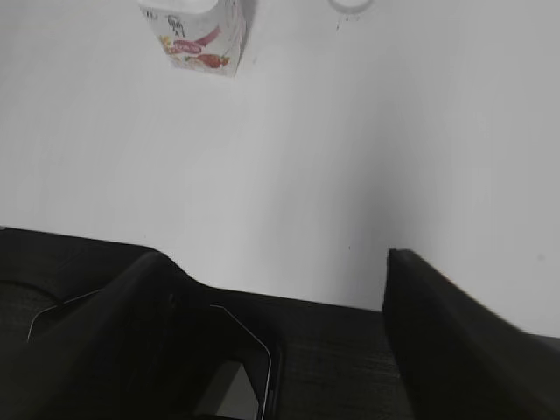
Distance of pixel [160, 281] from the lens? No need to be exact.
That's 113 mm.
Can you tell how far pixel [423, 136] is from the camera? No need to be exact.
Roughly 343 mm.
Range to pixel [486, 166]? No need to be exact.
Around 336 mm.
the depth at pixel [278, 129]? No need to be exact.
Its depth is about 349 mm.
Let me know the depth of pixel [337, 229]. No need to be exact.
Around 333 mm.
